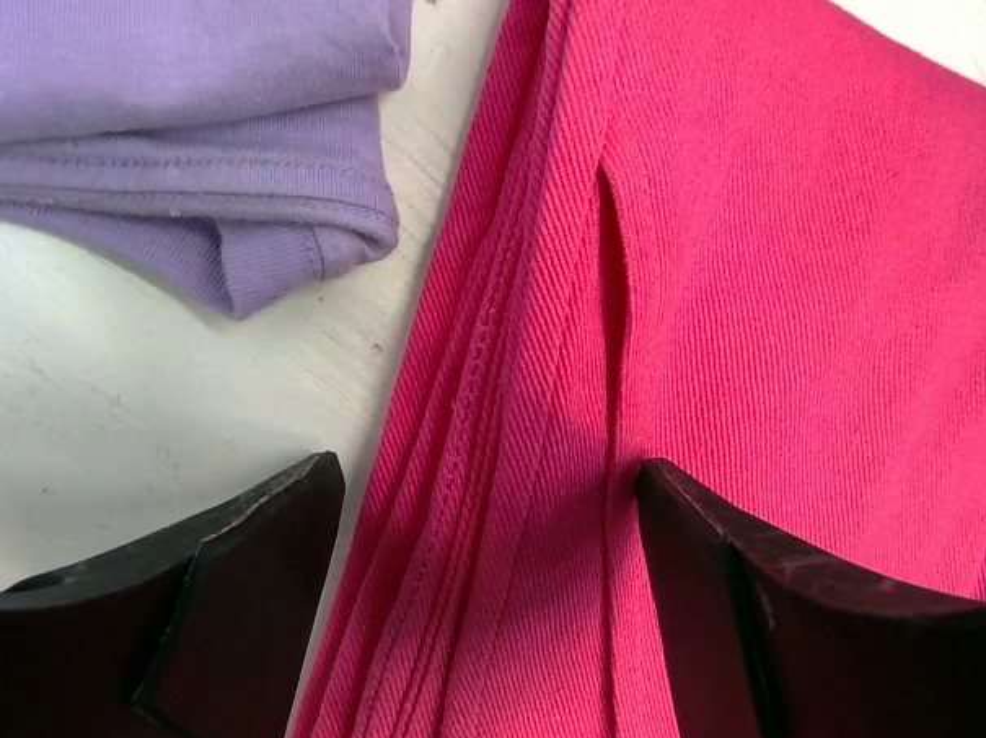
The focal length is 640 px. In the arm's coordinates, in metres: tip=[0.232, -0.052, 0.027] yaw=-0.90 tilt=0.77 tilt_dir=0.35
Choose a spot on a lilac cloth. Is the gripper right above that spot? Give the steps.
Lilac cloth: at (193, 139)
Where the gripper would land: (486, 469)
Error right in the image ~ -0.058 m
Error up in the image ~ 0.070 m
Image right, in the arm's axes = (cos(yaw), sin(yaw)) = (cos(-0.90), sin(-0.90)) = (0.622, -0.783)
Image up, in the arm's axes = (-sin(yaw), cos(yaw)) = (0.783, 0.622)
Move = error right * image right + error up * image up = -0.058 * (0.622, -0.783) + 0.070 * (0.783, 0.622) = (0.019, 0.089) m
Goal = tip + move = (0.232, -0.052) + (0.019, 0.089) = (0.251, 0.037) m
Distance to move = sqrt(0.019**2 + 0.089**2) = 0.091 m
Lined up (within 0.02 m)? 0.091 >= 0.02, so no
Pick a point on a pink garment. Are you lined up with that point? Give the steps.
Pink garment: at (740, 253)
Where the gripper would land: (486, 469)
Error right in the image ~ 0.053 m
Error up in the image ~ 0.050 m
Image right, in the arm's axes = (cos(yaw), sin(yaw)) = (cos(-0.90), sin(-0.90)) = (0.622, -0.783)
Image up, in the arm's axes = (-sin(yaw), cos(yaw)) = (0.783, 0.622)
Move = error right * image right + error up * image up = 0.053 * (0.622, -0.783) + 0.050 * (0.783, 0.622) = (0.072, -0.010) m
Goal = tip + move = (0.232, -0.052) + (0.072, -0.010) = (0.304, -0.062) m
Distance to move = sqrt(0.072**2 + (-0.010)**2) = 0.073 m
Lined up (within 0.02 m)? 0.073 >= 0.02, so no
